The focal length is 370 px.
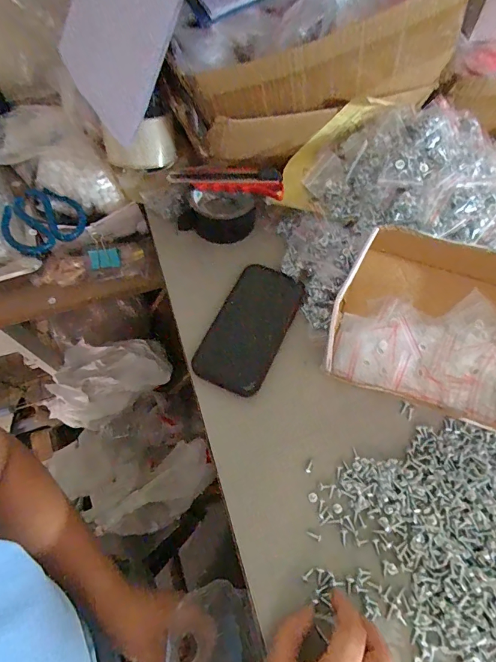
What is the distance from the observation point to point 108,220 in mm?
545

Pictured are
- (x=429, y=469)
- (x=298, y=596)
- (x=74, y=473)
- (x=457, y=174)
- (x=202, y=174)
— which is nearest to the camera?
(x=298, y=596)

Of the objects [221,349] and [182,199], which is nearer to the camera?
[221,349]

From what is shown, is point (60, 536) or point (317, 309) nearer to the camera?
point (60, 536)

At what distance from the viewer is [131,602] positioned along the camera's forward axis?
1.206 feet

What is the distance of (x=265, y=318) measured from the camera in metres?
0.44

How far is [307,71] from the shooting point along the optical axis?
0.40 m

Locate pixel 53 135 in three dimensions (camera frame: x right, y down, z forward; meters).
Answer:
(-0.282, -0.283, 0.535)

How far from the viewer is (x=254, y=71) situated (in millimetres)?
389

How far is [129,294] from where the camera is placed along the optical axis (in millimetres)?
574

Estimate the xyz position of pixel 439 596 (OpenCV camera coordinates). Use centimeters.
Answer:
(16.3, 22.6, 31.6)

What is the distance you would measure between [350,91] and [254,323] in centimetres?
30.3

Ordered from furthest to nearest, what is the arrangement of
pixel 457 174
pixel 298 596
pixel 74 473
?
pixel 74 473
pixel 457 174
pixel 298 596

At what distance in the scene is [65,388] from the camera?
2.355ft

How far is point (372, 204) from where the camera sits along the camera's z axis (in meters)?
0.45

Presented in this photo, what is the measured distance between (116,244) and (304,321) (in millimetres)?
313

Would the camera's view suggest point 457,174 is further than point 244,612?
Yes

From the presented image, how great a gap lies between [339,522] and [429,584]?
86mm

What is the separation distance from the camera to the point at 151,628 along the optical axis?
0.36 meters

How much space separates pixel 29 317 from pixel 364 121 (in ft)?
1.79

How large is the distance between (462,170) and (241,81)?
276mm

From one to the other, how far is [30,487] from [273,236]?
1.338 ft

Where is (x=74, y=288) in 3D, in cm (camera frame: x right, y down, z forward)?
(-25.9, -6.4, 55.3)
